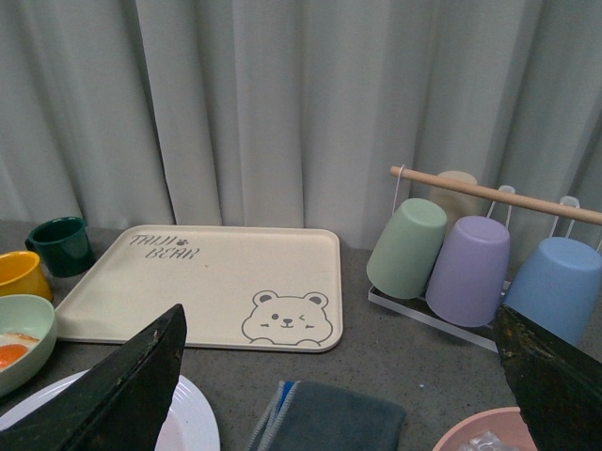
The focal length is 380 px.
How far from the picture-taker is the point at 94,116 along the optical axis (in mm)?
571

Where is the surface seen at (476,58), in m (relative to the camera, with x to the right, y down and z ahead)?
(0.229, -0.225, 0.486)

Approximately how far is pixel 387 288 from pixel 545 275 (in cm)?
16.5

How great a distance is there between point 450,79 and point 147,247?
0.54m

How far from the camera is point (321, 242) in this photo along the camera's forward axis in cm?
64.5

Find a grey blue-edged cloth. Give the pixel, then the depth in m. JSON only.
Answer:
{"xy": [329, 417], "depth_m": 0.356}

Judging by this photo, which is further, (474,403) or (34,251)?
(34,251)

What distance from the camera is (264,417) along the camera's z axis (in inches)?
14.40

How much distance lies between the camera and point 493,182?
59.3 cm

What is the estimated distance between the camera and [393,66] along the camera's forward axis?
1.598ft

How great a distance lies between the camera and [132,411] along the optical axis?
7.4cm

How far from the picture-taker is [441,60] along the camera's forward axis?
20.39 inches

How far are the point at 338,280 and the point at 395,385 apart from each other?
183 mm

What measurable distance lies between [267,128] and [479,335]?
1.292ft

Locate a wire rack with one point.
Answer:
(414, 303)

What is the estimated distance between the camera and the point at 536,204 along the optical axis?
0.42 meters

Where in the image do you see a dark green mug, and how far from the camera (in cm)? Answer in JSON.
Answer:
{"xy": [61, 246], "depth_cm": 54.1}

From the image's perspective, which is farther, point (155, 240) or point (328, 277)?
point (155, 240)

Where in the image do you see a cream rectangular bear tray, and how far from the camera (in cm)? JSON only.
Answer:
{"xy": [227, 283], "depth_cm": 55.0}

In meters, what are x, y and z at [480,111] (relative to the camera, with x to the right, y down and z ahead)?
(0.245, -0.163, 0.509)
